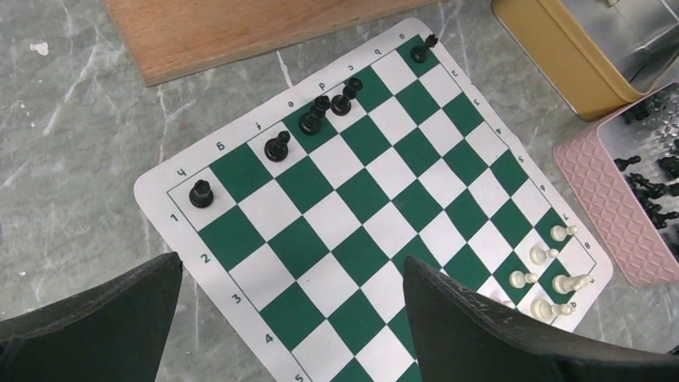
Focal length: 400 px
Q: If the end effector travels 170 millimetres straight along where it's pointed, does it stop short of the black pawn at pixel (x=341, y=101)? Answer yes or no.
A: yes
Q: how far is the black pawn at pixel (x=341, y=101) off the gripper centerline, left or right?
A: right by 34 millimetres
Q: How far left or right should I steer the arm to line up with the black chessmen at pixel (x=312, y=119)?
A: right by 8 millimetres
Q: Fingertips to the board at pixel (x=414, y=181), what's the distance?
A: about 236 millimetres
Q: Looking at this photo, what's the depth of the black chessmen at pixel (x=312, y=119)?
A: about 325 millimetres
